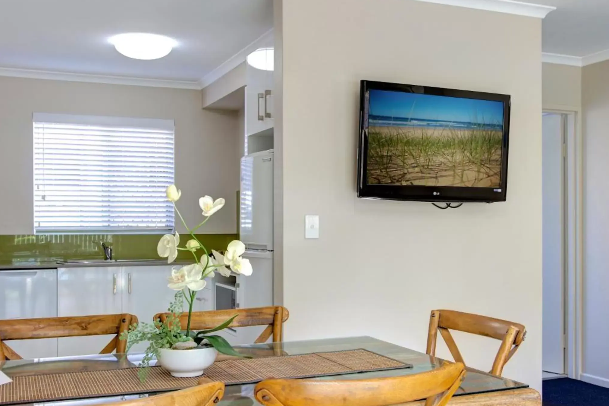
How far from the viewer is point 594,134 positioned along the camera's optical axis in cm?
508

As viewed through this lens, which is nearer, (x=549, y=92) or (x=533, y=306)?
(x=533, y=306)

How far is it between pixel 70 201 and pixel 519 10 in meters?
3.89

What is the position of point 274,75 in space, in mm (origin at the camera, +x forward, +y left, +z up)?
(3543, 156, 658)

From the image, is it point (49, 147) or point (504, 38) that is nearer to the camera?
point (504, 38)

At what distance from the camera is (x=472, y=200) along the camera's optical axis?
3766 mm

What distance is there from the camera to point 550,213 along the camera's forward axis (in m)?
5.29

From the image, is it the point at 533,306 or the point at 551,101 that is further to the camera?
the point at 551,101

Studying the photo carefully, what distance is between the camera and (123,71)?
5.70 meters

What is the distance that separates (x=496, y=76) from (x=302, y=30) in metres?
1.22

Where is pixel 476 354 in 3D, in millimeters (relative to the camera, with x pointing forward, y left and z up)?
(3861, -978, -863)

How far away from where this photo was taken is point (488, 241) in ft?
12.9

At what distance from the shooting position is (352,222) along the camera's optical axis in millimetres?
3568

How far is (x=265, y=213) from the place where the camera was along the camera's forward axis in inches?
149

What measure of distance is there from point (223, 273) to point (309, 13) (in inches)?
76.0

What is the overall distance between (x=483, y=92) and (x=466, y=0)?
51 cm

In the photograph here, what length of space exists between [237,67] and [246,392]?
379 centimetres

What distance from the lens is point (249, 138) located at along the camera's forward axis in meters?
4.44

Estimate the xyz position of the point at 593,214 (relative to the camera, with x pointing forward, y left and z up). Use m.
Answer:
(5.08, -2.14, -0.09)

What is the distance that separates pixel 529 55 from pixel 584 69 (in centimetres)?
138

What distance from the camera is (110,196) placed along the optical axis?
5966 millimetres
